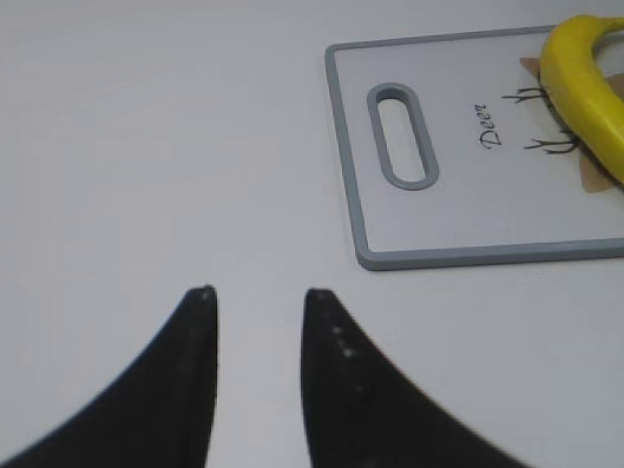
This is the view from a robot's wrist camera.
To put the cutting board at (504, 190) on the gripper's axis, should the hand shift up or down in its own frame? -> Down
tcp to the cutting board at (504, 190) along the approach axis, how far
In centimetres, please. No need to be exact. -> 27 cm
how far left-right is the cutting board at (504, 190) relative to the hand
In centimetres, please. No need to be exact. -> Right 17 cm
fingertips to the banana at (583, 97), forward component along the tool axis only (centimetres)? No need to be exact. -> 30 cm
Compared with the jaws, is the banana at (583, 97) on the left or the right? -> Right
